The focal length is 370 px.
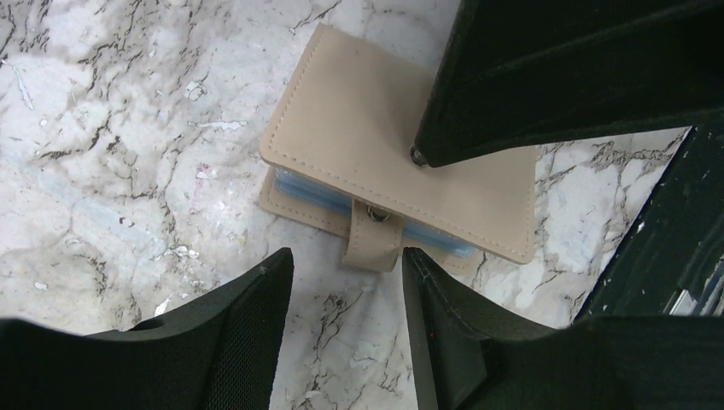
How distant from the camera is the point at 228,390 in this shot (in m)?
0.08

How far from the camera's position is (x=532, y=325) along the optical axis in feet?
0.25

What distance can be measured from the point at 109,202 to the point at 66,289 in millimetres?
39

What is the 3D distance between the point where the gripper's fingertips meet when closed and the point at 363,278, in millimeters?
27

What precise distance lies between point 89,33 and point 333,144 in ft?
0.37

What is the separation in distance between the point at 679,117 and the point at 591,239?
0.13 m

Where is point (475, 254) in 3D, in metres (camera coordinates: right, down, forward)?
(0.054, 0.022, 0.182)

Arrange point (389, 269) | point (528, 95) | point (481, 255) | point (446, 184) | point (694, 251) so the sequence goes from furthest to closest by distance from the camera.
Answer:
point (694, 251) > point (481, 255) > point (389, 269) > point (446, 184) > point (528, 95)

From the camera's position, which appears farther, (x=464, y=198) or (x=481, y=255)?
(x=481, y=255)

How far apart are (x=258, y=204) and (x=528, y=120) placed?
11.1cm

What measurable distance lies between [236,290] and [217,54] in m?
0.11

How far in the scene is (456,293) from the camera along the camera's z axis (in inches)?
3.73

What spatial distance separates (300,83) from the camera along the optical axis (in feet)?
0.42

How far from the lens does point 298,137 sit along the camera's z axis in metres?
0.12

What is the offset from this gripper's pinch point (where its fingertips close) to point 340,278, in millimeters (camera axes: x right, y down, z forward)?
(-4, 13, 20)

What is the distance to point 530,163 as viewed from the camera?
15.0 centimetres

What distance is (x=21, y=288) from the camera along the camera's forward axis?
145 millimetres

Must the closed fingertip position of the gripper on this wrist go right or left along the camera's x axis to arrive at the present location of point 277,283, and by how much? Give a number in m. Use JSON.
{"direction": "left", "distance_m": 0.021}

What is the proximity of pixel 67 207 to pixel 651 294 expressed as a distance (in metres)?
0.29

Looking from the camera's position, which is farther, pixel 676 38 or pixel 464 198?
pixel 464 198

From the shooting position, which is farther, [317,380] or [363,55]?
[317,380]

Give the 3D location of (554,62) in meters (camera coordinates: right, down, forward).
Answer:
(0.044, -0.034, 0.086)

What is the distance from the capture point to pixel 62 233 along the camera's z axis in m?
0.15

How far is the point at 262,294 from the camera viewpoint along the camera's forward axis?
101 millimetres

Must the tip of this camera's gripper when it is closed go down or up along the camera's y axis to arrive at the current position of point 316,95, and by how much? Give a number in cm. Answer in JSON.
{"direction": "up", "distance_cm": 5.8}

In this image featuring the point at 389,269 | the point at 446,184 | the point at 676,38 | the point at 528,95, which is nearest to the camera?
the point at 676,38

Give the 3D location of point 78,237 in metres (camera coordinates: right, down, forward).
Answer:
(-0.116, 0.011, 0.148)
